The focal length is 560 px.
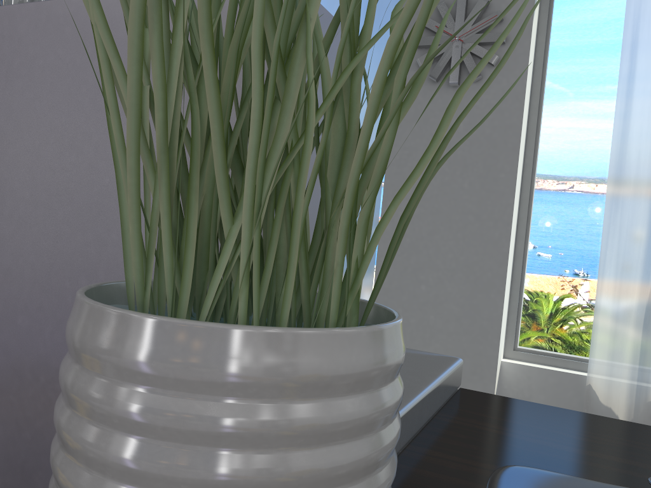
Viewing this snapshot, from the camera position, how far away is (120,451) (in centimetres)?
19

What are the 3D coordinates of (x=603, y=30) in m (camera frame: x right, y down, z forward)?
(1.54, -1.19, 3.14)

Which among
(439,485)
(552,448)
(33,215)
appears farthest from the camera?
(552,448)

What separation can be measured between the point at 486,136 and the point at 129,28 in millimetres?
3125

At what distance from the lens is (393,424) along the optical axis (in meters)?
0.23

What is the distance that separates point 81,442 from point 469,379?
3134 millimetres

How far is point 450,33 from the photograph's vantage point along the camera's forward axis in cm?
314

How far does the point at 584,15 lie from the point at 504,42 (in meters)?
0.53

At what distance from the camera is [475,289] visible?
312 cm

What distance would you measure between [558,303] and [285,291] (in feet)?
10.8

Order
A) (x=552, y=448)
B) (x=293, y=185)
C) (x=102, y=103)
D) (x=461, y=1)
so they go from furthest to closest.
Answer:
(x=461, y=1)
(x=552, y=448)
(x=102, y=103)
(x=293, y=185)

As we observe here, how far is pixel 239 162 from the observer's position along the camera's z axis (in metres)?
0.28

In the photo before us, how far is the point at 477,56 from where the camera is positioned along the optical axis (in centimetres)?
314

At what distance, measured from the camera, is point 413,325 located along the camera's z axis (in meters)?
3.26

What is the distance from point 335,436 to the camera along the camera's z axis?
20 centimetres

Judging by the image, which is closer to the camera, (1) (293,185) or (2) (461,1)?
(1) (293,185)

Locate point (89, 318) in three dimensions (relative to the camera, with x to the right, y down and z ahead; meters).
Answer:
(-0.09, 0.03, 0.21)

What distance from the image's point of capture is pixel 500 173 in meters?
3.08

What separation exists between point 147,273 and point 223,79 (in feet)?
0.27

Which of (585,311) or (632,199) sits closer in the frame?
(632,199)

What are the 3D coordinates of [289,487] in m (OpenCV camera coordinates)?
(-0.01, 0.08, 0.19)

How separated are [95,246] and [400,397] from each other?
0.29m
